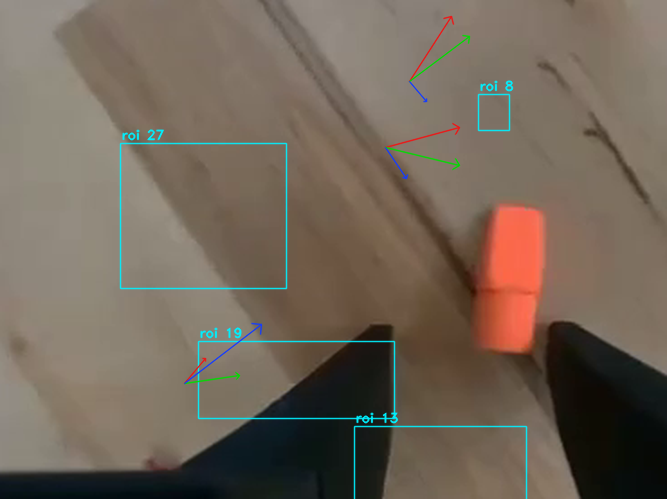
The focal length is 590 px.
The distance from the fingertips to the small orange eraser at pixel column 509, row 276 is 0.016 m.
